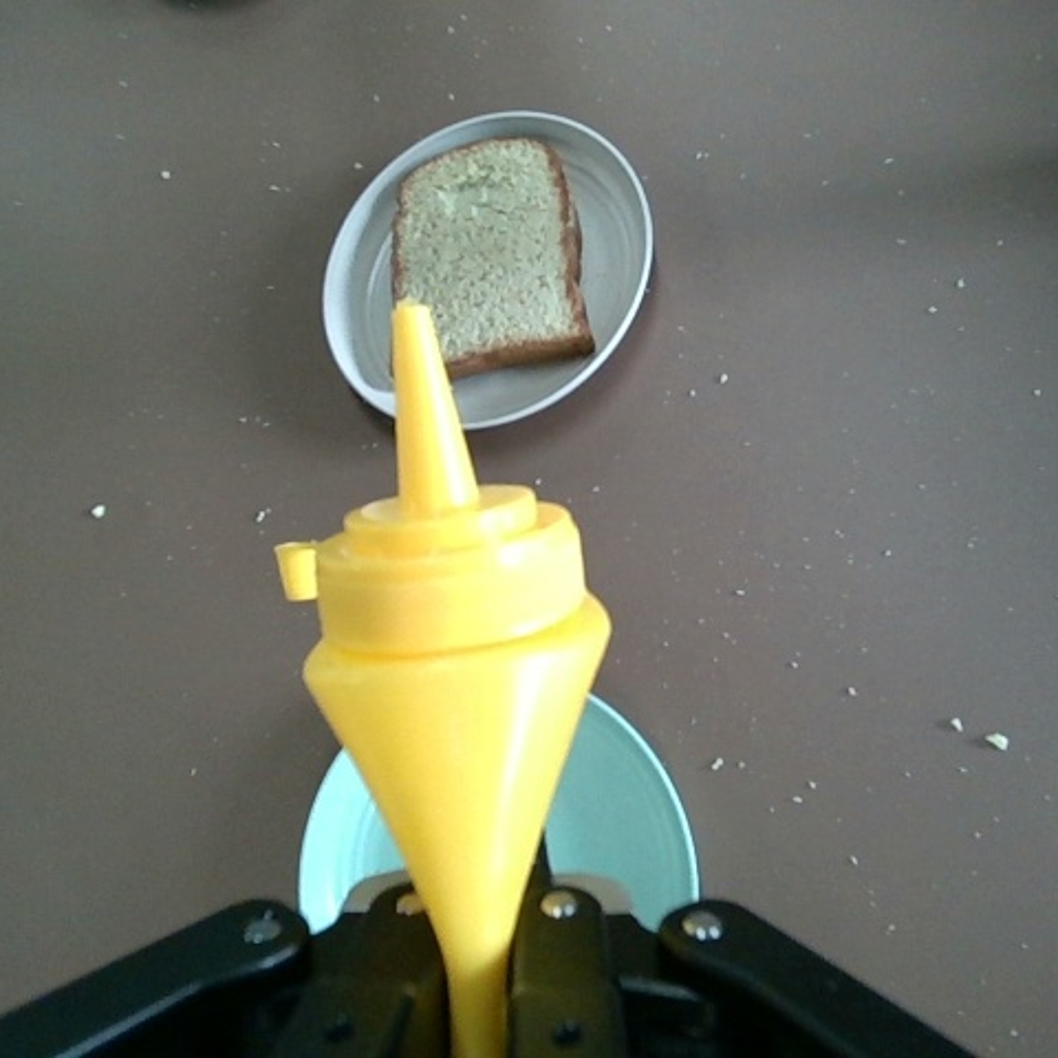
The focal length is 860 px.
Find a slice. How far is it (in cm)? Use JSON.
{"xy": [490, 254], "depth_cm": 47.9}
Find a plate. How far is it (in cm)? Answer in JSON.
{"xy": [616, 230], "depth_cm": 47.5}
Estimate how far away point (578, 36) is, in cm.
52.8
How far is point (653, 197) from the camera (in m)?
0.485
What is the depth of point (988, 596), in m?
0.385
